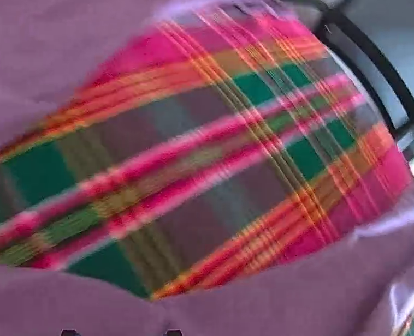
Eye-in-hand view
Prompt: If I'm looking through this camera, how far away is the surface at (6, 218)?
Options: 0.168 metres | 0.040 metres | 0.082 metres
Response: 0.168 metres

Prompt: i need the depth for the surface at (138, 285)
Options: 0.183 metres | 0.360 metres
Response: 0.183 metres

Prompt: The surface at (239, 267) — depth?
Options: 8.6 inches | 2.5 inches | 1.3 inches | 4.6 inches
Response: 8.6 inches

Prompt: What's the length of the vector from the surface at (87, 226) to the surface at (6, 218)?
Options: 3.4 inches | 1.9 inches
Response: 1.9 inches

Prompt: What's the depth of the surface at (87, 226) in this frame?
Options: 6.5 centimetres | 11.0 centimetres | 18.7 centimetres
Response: 18.7 centimetres

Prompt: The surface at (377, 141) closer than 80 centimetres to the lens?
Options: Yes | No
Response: Yes

